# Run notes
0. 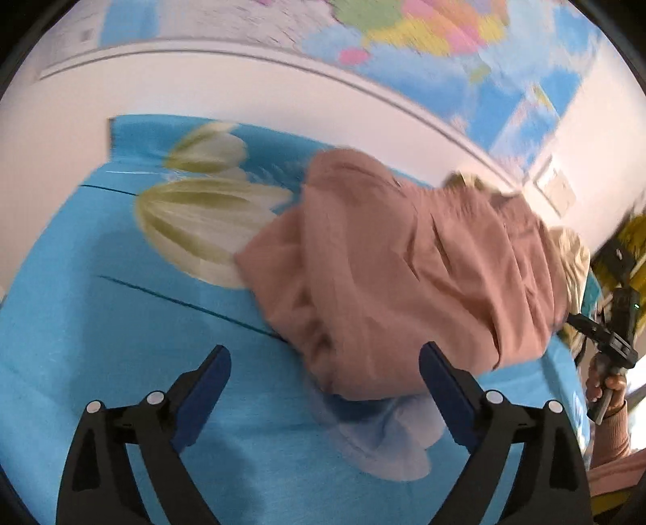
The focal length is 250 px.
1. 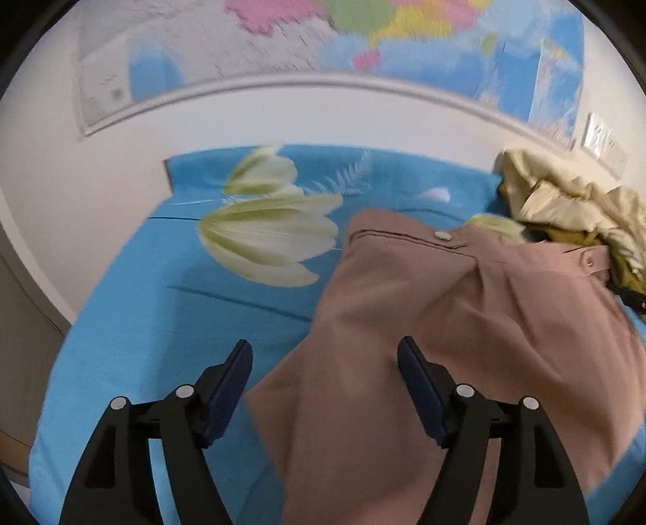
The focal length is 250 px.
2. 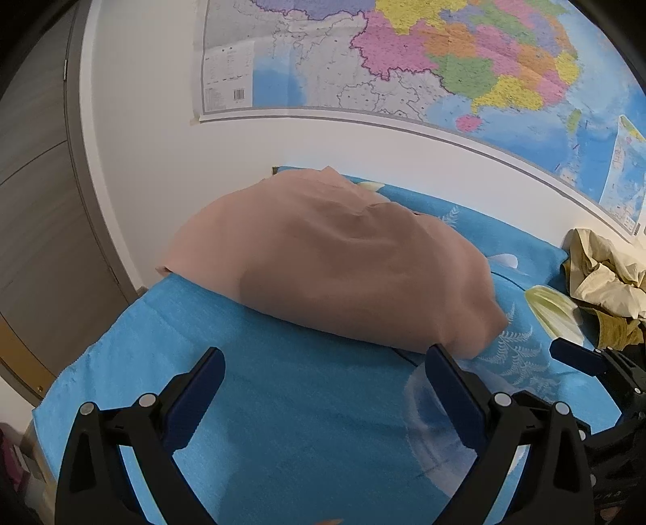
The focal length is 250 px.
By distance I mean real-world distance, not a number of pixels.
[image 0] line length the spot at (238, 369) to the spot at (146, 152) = 31.1cm
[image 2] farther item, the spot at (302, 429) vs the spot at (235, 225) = the spot at (235, 225)
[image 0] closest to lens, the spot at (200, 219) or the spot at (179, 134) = the spot at (200, 219)
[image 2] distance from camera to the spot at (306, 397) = 16.0cm
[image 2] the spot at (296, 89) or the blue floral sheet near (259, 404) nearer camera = the blue floral sheet near (259, 404)
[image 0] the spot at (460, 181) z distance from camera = 35.7cm
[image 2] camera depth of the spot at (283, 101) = 33.7cm
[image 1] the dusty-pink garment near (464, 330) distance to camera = 12.6cm
